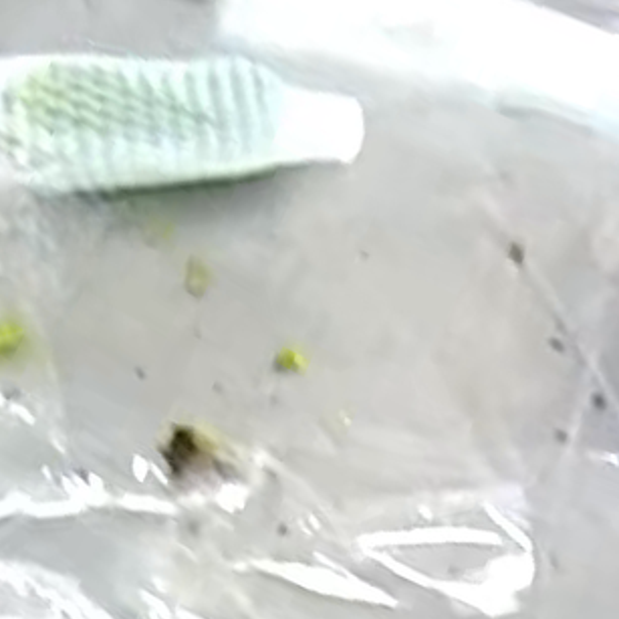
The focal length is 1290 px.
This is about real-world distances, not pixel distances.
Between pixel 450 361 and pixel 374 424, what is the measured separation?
8.3 cm

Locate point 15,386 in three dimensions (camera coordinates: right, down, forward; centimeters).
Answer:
(-14.5, 3.8, 62.6)

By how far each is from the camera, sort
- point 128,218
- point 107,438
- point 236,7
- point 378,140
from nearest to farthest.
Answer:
point 107,438, point 128,218, point 378,140, point 236,7

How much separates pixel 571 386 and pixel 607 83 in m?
0.28

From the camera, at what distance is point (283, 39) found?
0.94m

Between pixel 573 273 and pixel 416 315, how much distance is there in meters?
0.11

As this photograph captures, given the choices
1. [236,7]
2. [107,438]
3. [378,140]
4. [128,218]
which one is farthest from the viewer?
[236,7]

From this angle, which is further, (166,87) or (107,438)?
(166,87)

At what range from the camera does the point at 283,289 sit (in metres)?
0.74

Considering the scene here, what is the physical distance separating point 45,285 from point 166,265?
0.07 meters

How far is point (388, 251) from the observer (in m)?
0.77

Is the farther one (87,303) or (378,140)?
(378,140)

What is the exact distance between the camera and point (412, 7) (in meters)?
0.94

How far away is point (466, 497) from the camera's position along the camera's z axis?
60.4cm

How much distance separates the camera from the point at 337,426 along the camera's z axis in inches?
24.87

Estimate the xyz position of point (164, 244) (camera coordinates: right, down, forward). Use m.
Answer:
(-0.084, -0.037, 0.747)

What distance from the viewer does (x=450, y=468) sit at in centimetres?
63.4

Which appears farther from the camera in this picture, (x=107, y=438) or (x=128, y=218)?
(x=128, y=218)

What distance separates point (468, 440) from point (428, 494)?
0.06 meters

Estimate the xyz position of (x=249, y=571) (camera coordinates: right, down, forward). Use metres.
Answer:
(-0.028, 0.121, 0.590)

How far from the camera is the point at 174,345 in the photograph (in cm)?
70.3

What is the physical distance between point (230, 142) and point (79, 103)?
9.2 cm

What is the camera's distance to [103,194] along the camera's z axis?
0.77 meters
